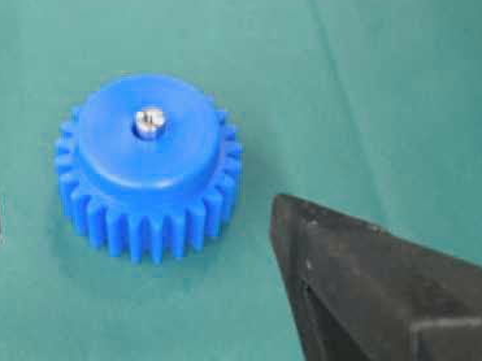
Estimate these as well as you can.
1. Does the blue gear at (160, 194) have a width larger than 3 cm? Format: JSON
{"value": true}
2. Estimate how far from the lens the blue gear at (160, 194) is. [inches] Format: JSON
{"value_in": 13}
